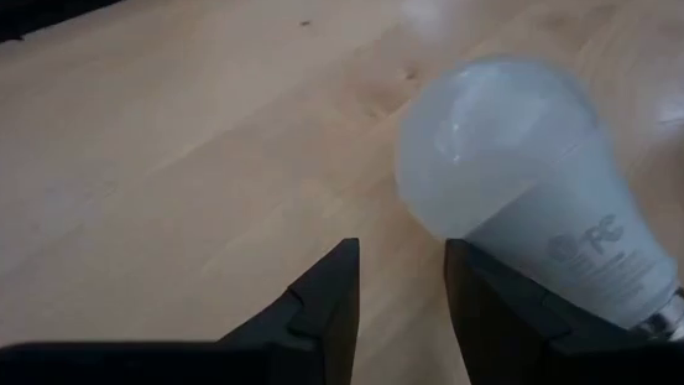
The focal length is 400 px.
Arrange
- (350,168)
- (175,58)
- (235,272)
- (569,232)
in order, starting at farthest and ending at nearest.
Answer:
(175,58)
(350,168)
(235,272)
(569,232)

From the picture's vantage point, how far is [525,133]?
0.10 metres

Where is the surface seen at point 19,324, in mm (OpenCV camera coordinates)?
(-92, 38, 119)

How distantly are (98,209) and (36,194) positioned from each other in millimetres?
25

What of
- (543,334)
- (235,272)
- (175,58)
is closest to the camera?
(543,334)

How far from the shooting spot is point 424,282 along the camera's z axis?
12.6cm

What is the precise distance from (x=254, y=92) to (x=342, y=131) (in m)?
0.05

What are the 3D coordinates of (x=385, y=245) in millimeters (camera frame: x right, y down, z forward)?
(15, 18, 135)

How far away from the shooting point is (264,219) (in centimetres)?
14.1

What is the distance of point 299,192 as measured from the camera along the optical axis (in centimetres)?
14.9

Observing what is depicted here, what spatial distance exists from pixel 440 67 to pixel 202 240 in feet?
0.45

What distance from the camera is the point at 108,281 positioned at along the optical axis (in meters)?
0.13

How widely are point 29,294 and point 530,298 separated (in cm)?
13.9

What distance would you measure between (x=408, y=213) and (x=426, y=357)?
0.05 m

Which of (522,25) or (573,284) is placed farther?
(522,25)

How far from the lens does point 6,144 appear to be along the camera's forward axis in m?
0.16

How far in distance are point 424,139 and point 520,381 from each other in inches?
2.72

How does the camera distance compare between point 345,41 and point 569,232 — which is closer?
point 569,232

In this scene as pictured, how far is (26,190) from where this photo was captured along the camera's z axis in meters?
0.15

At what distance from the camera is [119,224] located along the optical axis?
0.14 meters

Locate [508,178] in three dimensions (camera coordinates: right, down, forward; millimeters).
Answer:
(42, -3, 98)

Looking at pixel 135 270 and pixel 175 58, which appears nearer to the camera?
pixel 135 270

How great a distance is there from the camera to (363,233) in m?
0.14
